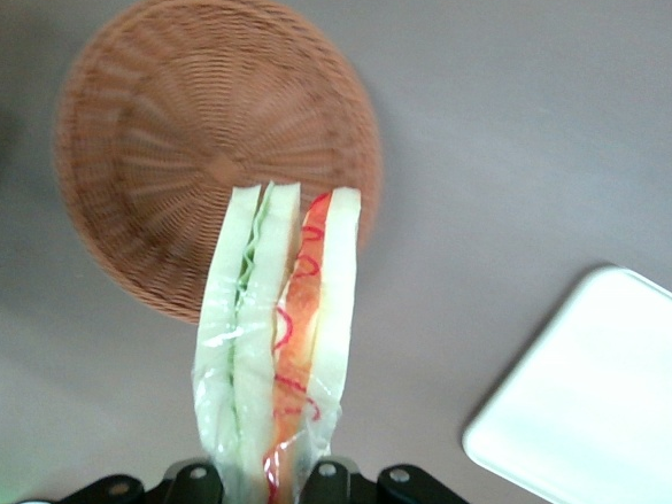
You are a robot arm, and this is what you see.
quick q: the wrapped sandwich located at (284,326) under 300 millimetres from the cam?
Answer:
yes
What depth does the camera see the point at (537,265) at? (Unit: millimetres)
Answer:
approx. 444 millimetres
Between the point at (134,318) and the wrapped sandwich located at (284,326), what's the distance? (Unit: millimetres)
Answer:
approx. 427 millimetres
